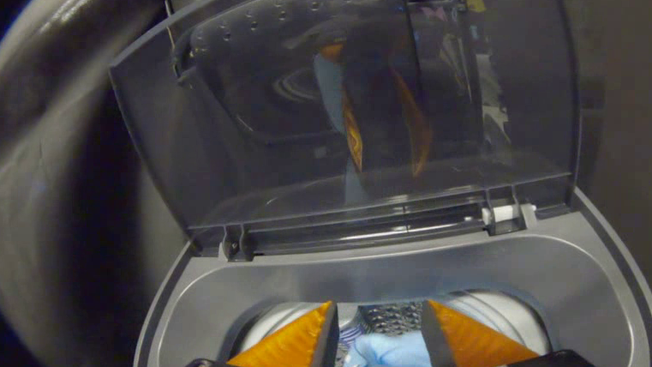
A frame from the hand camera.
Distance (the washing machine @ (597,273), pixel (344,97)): 7.9 inches
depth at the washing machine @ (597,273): 3.8 inches
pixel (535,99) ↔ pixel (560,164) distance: 2.3 inches
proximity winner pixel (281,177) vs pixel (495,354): pixel (495,354)
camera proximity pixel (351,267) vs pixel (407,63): pixel (407,63)
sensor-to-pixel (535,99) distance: 5.3 inches
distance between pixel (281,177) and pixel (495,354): 7.3 inches
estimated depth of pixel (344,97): 6.6 inches
